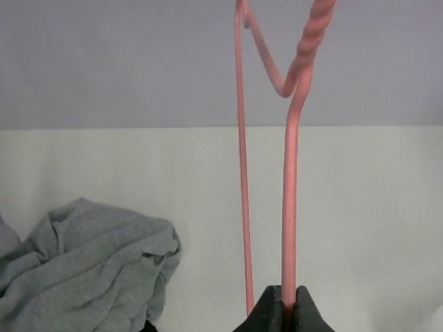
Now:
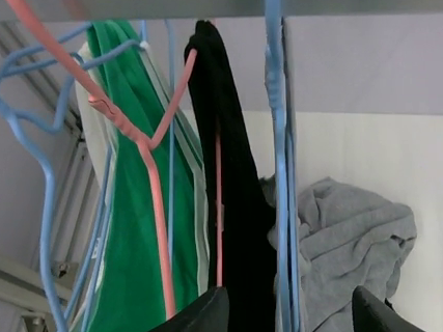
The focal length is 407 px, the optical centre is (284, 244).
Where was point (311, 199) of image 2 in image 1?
[46, 224]
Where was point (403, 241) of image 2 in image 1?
[161, 257]
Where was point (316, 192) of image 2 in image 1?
[55, 215]
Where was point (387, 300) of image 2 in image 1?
[150, 323]
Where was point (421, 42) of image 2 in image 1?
[155, 51]
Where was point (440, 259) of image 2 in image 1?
[208, 271]
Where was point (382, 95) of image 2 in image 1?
[136, 108]
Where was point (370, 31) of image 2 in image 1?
[94, 39]
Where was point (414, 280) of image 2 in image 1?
[182, 296]
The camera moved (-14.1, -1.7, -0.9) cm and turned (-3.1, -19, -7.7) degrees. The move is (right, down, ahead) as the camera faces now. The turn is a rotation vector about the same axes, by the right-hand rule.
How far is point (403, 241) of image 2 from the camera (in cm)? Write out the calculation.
Match in image 1: (161, 257)
Lens distortion: small
With the camera's turn undone = (161, 257) rotated by (3.1, 19, 7.7) degrees = (300, 228)
Parallax in x = 300 - 403 = -103 px
Pixels from centre = 300 - 284 = 16 px
Depth = (focal length × move right - pixels from centre × move ahead) / parallax = (407 × (-14.1) - 16 × (-0.9)) / (-103) = (-5738.7 - (-14.4)) / (-103) = -5724.3 / (-103) = 55.6 cm
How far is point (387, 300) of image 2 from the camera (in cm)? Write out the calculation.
Match in image 1: (150, 323)
Lens distortion: small
With the camera's turn undone = (150, 323) rotated by (3.1, 19, 7.7) degrees = (282, 288)
Parallax in x = 282 - 387 = -105 px
Pixels from centre = 282 - 284 = -2 px
Depth = (focal length × move right - pixels from centre × move ahead) / parallax = (407 × (-14.1) - (-2) × (-0.9)) / (-105) = (-5738.7 - 1.8) / (-105) = -5740.5 / (-105) = 54.7 cm
